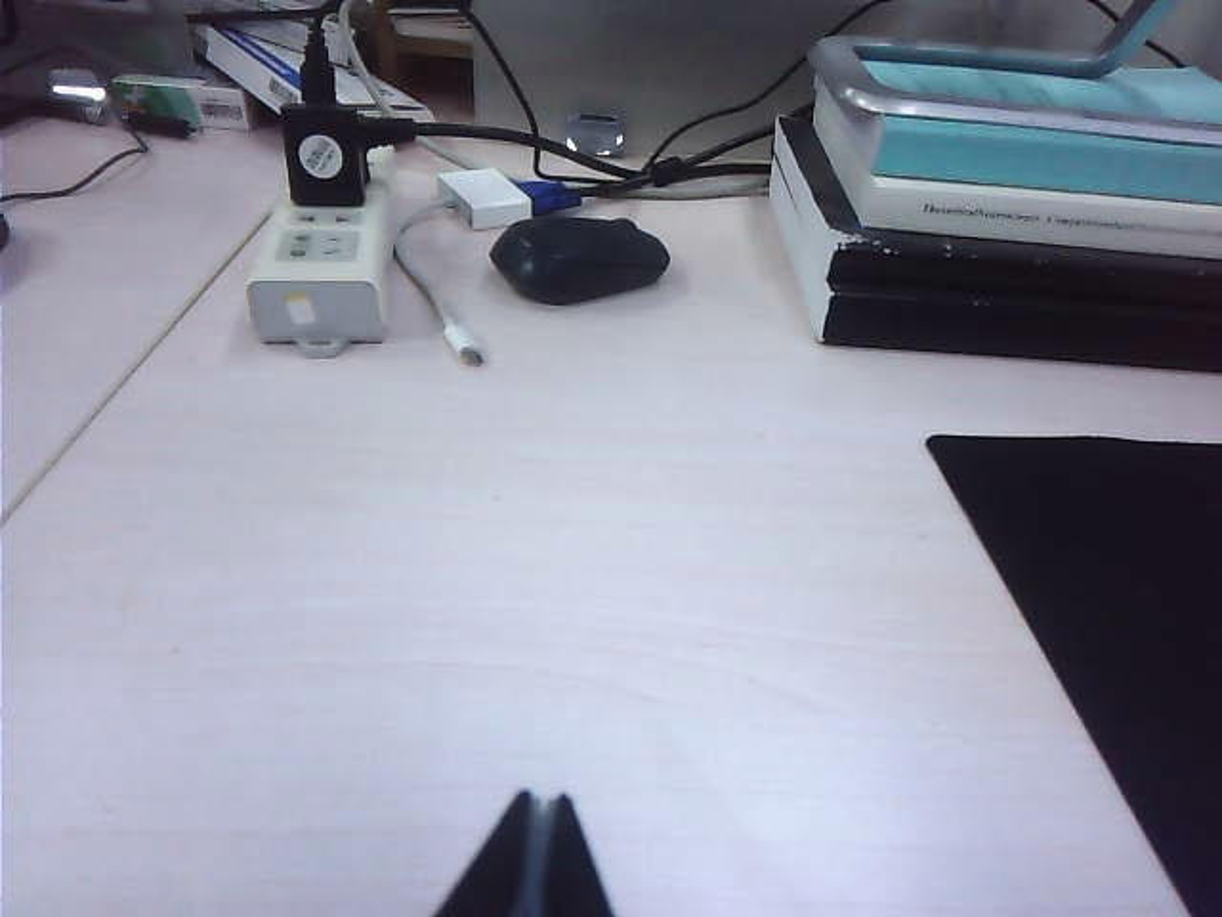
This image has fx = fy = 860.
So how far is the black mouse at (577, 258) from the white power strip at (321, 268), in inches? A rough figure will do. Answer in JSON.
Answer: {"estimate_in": 5}
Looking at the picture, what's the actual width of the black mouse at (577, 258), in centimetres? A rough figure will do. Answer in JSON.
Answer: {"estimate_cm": 5}
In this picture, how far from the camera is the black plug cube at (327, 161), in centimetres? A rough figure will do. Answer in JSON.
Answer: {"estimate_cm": 43}
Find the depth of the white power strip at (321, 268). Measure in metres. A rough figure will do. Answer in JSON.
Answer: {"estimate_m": 0.38}
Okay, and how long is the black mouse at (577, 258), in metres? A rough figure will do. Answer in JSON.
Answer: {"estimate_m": 0.10}
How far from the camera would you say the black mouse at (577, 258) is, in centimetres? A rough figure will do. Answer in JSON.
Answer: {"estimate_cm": 44}
